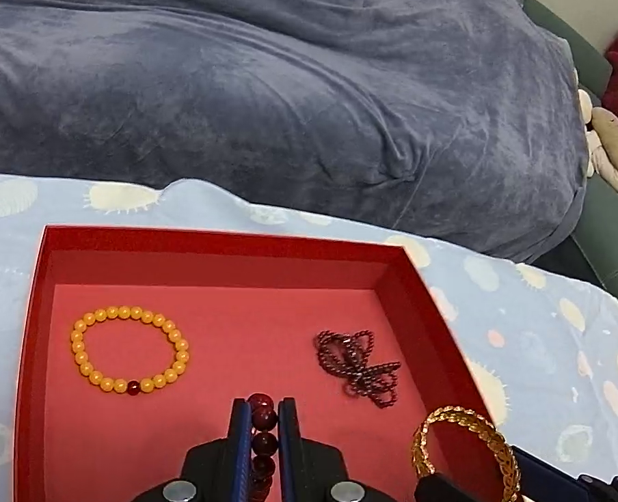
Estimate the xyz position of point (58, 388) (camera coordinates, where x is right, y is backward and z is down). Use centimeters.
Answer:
(-13.0, -18.2, 7.0)

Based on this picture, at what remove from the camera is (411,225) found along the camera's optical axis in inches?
36.12

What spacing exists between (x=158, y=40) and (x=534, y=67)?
42.36 inches

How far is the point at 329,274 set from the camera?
0.979ft

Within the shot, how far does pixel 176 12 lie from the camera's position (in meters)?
0.842

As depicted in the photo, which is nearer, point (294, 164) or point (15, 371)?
point (15, 371)

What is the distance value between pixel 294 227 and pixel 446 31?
103.9 cm

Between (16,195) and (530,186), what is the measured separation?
3.473ft

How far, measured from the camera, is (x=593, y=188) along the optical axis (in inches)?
46.15

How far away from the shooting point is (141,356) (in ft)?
0.709

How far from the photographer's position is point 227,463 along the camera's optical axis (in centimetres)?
8.4

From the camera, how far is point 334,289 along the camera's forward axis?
31.1 cm

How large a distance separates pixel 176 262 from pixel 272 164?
54.1cm

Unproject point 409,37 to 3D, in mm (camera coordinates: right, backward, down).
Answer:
(288, -1039, -593)

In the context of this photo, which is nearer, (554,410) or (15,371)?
(15,371)

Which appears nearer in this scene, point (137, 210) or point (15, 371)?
point (15, 371)

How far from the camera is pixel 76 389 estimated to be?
0.186 m

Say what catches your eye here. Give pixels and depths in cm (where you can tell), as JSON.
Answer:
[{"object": "bunched maroon bead string", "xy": [355, 367]}, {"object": "dark red bead bracelet", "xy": [263, 445]}, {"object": "yellow bead bracelet", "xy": [182, 350]}, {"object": "shallow red tray", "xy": [222, 237], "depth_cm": 24.5}, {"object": "blue-grey throw", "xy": [195, 63], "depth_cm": 67.8}, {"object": "open gold bangle", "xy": [462, 419]}]
